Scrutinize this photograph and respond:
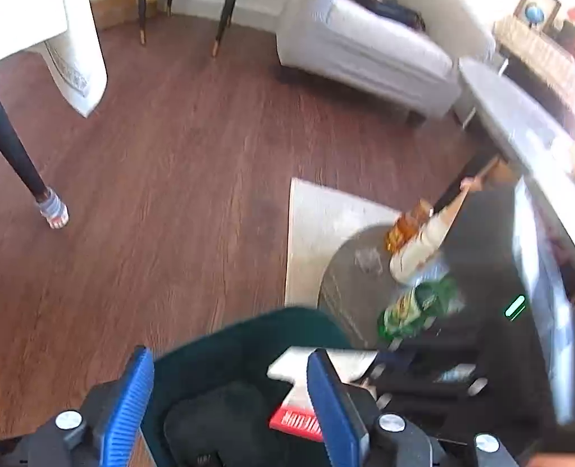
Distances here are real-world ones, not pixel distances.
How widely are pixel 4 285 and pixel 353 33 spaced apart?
3.826 feet

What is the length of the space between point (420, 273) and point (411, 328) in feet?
0.431

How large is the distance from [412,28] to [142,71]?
1.016 metres

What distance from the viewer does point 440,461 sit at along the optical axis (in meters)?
0.067

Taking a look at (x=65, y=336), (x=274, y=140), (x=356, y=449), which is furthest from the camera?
(x=274, y=140)

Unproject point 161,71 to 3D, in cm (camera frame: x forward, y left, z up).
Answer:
(105.2, 41.0, 57.8)

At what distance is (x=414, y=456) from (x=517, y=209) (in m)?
0.099

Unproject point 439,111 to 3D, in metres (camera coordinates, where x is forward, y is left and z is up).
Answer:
(1.208, -0.611, 0.483)

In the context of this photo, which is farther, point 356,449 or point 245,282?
point 245,282

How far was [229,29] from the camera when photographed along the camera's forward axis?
1432 millimetres

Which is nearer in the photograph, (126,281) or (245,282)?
(126,281)

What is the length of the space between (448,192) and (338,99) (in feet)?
2.729

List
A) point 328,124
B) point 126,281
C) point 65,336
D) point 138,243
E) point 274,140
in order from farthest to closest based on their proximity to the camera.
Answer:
point 328,124 > point 274,140 > point 138,243 > point 126,281 > point 65,336

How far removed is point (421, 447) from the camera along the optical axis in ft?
0.214

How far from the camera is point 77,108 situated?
407mm

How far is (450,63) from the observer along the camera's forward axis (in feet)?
3.406

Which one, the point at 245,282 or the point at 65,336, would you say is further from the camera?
the point at 245,282

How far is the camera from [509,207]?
0.111 metres

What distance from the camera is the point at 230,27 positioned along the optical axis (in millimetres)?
1450

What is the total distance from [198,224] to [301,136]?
0.475 meters

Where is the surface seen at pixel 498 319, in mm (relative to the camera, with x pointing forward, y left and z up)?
(99, -73, -27)

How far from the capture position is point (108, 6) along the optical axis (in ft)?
3.822

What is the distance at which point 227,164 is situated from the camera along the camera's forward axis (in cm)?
85.4
